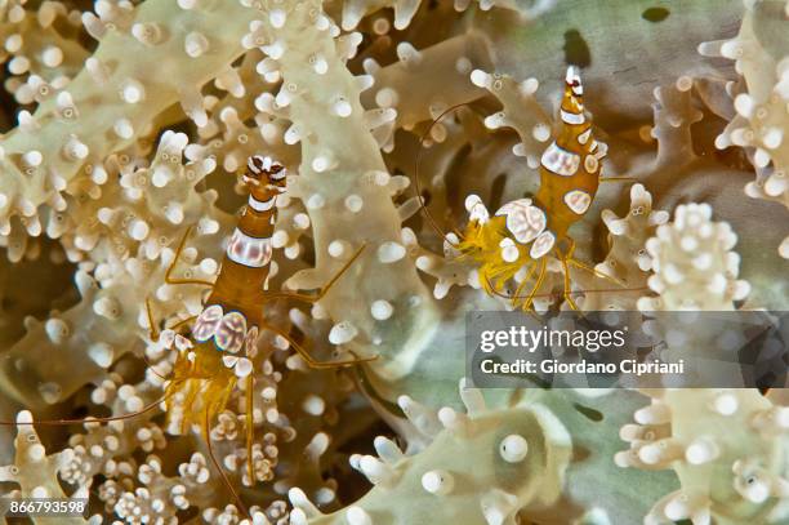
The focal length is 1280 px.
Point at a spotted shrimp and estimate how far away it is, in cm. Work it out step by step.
Location: (536, 213)
Endpoints: (490, 293), (583, 89)
Span in the image = sqrt((583 - 490)^2 + (293 - 89)^2) = 224 px
Actual span: about 1.4 cm
Distance = focal length * actual span / span in the image = 1280 * 1.4 / 224 = 8.0 cm
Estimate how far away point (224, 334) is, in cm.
8.2
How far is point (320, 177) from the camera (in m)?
0.080
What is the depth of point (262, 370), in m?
0.085
